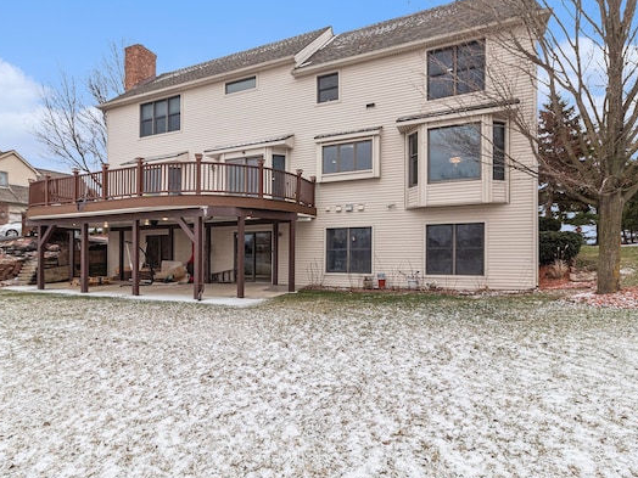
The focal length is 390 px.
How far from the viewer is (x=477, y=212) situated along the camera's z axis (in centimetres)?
1197

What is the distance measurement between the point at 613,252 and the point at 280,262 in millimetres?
9802

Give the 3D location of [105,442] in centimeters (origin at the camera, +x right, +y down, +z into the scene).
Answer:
(-183, 174, 323)

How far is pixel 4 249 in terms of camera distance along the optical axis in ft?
53.8

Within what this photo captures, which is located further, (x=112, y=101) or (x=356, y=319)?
(x=112, y=101)

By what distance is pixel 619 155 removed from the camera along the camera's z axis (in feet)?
31.5

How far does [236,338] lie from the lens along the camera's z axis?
6.29 metres

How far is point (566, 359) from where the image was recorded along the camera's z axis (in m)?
5.17

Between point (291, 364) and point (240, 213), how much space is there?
6.61 metres

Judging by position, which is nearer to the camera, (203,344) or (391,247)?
(203,344)

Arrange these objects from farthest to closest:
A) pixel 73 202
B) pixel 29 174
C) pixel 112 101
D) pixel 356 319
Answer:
pixel 29 174 > pixel 112 101 > pixel 73 202 > pixel 356 319

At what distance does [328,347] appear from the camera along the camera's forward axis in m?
5.81

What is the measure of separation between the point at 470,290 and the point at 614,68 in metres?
6.41

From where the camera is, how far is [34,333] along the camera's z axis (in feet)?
21.4

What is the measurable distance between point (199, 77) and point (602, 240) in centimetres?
1492

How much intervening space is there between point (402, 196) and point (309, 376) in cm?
930

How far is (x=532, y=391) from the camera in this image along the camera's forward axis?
13.7 feet

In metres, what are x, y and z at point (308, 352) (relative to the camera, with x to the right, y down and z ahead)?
(-0.16, 1.61, 5.55)

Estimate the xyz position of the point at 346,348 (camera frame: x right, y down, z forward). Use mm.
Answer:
(390, 1606, 5757)

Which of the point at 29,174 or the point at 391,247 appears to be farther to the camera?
the point at 29,174

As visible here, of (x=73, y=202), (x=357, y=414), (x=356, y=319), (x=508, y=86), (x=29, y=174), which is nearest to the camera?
(x=357, y=414)

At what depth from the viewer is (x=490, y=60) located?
38.6 ft

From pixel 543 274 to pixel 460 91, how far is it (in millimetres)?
6659
